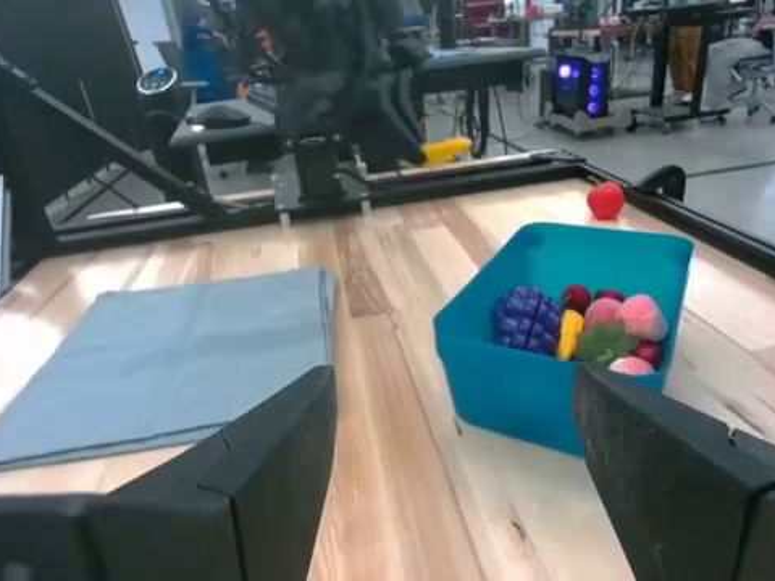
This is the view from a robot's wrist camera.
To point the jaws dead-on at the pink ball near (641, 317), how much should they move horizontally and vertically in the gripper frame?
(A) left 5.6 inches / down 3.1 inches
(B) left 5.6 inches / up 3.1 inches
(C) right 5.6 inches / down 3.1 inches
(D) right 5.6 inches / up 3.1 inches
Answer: C
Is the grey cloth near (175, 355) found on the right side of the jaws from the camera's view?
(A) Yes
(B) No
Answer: B
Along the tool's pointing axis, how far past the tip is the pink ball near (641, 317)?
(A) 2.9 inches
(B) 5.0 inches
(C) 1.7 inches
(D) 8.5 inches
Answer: D
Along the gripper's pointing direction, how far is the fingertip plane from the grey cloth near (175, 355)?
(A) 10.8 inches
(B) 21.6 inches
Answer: A
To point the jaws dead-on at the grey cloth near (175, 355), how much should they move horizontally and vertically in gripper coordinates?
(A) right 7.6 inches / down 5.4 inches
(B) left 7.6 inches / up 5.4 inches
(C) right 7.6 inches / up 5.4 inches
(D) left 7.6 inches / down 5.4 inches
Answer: D
